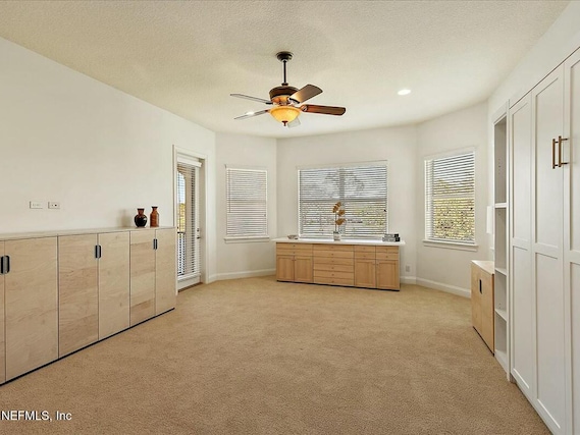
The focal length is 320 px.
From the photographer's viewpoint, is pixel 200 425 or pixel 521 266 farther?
pixel 521 266

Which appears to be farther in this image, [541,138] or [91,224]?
[91,224]

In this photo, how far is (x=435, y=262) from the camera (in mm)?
5623

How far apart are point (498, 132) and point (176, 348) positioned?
3701 millimetres

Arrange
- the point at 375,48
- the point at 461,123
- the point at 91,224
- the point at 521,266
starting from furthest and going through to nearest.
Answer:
the point at 461,123, the point at 91,224, the point at 375,48, the point at 521,266

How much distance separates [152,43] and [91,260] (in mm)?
2204

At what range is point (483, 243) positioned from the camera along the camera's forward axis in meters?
4.83

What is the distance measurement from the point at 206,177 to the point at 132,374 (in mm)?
3944

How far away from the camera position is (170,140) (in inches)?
203

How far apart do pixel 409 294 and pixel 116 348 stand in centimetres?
419

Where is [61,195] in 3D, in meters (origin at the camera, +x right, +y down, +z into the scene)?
(-2.45, -0.24, 3.43)

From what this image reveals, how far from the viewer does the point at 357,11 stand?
2533mm

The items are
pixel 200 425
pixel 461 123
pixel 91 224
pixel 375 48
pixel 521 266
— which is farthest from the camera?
pixel 461 123

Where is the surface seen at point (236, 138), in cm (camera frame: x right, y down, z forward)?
(-108, -162, 657)

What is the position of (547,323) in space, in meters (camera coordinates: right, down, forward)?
(1.59, 0.65, 2.01)

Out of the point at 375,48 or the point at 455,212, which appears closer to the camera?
the point at 375,48

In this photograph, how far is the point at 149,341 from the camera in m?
3.38

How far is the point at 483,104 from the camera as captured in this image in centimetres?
479

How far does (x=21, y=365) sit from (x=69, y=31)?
9.36ft

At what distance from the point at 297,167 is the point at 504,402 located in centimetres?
531

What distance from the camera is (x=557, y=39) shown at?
2683 millimetres

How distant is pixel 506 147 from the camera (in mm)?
2913

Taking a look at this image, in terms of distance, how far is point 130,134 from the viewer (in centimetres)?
438
